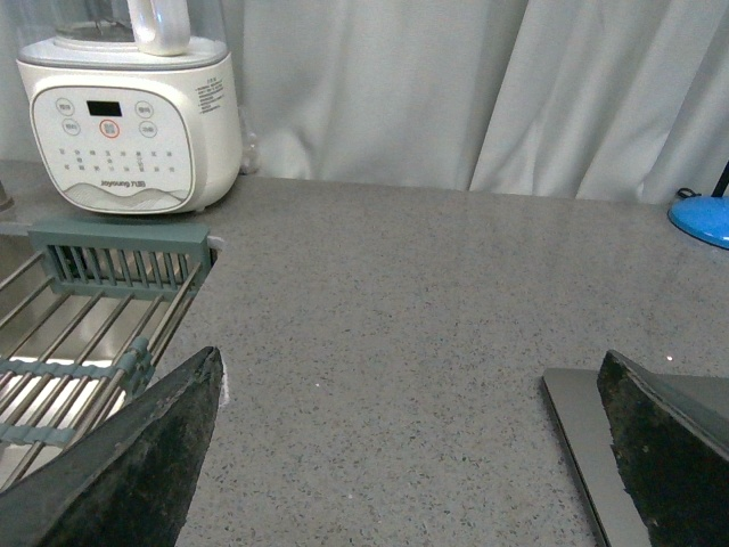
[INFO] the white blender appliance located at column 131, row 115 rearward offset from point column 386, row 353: 3.3 inches
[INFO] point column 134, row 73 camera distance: 17.6 inches
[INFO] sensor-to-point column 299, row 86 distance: 24.5 inches
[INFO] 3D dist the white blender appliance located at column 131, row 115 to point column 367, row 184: 12.9 inches
